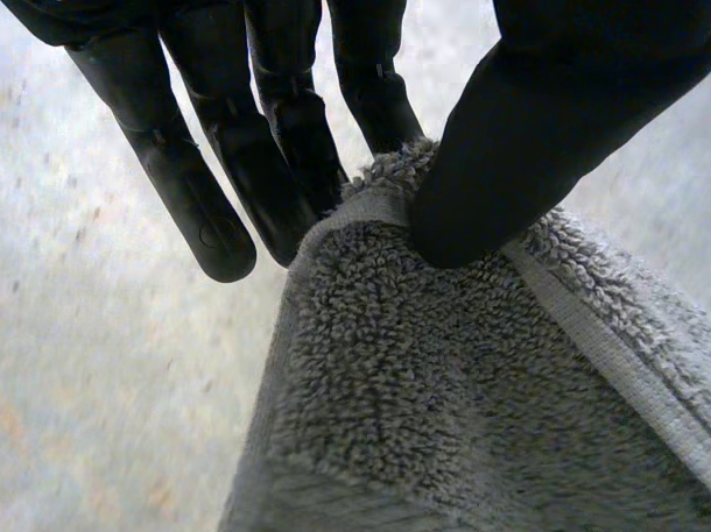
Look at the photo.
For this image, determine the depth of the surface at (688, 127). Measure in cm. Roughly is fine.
Roughly 100 centimetres
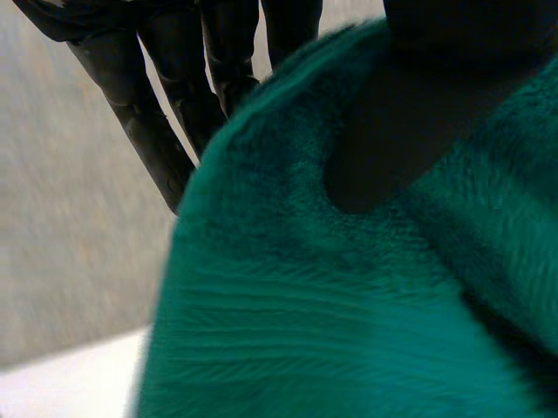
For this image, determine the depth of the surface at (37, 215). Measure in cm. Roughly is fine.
Roughly 52 centimetres
